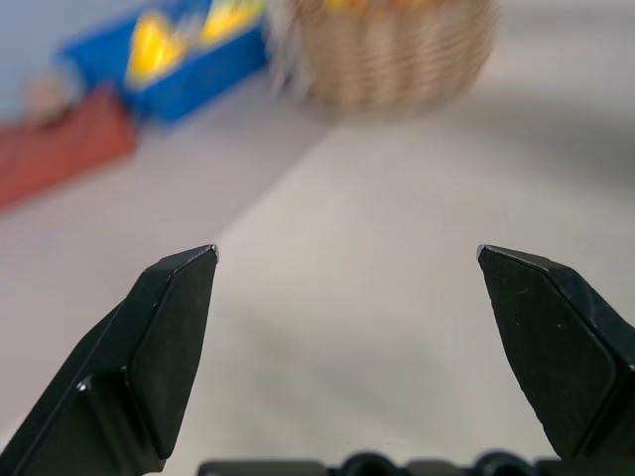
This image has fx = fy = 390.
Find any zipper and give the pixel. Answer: zipper not found
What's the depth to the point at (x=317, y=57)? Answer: around 13.3 in
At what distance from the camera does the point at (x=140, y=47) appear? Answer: around 17.7 in
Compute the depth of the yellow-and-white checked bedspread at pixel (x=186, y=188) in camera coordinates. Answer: not found
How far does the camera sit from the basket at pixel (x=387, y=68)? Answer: around 12.8 in
